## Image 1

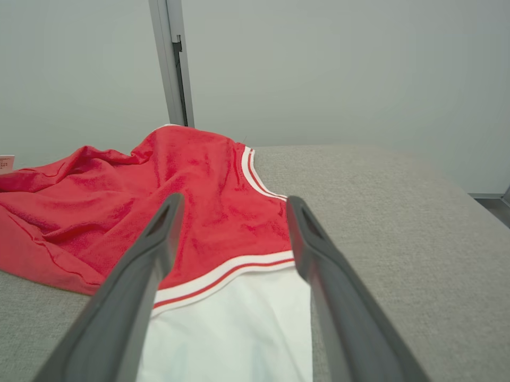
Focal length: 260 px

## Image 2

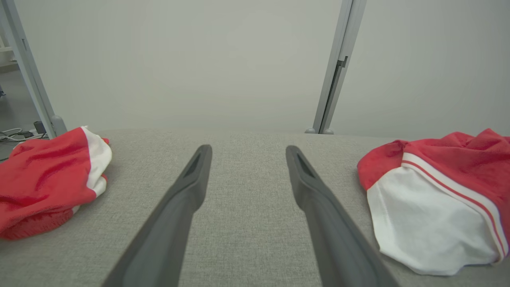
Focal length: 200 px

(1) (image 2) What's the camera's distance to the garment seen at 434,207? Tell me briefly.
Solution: I'd say 17.5 cm.
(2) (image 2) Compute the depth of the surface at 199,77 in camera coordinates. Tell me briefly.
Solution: About 64.8 cm from the camera.
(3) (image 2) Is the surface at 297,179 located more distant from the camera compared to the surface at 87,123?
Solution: Nope
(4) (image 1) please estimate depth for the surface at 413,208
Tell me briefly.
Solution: 30.1 cm or so.
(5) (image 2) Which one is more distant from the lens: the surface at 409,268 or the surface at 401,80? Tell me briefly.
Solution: The surface at 401,80, I'd say.
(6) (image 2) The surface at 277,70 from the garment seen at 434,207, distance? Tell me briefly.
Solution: About 55.2 cm, straight-line.
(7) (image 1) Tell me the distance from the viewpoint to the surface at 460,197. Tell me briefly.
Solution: The depth is 33.1 cm.
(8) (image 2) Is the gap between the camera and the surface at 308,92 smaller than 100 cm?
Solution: Yep
